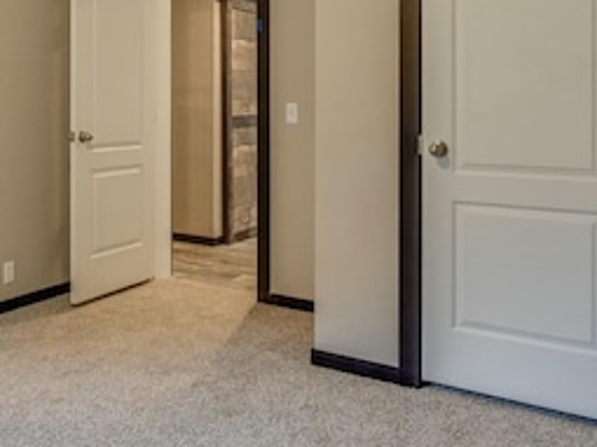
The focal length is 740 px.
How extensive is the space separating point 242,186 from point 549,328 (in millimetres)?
3741

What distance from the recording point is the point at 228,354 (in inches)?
136

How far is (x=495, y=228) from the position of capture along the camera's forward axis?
3035mm

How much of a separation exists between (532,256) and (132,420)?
61.8 inches

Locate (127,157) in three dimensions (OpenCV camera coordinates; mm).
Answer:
(-1029, -388, 4362)

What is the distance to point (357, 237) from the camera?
3.24 meters

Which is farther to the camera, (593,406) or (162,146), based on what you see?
(162,146)

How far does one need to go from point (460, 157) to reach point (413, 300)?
1.94ft

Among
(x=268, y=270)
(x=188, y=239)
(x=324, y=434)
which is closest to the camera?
(x=324, y=434)

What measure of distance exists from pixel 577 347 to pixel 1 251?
2.67 m

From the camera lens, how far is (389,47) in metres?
3.06

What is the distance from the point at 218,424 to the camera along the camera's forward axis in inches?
107

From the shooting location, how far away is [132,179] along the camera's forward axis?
4420mm

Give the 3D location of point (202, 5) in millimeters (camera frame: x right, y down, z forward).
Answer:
(-776, -1785, 5902)

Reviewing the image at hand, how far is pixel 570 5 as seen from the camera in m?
2.80

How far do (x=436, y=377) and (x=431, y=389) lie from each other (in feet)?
0.16

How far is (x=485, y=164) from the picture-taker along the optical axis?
3.01 m

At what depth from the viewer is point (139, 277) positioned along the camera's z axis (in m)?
4.57

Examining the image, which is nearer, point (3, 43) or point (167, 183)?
point (3, 43)

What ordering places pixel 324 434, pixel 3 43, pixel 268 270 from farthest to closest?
pixel 268 270, pixel 3 43, pixel 324 434

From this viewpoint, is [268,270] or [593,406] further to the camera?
[268,270]

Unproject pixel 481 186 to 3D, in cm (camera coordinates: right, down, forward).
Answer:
(66, -16, 302)

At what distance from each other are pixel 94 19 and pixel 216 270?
199 centimetres
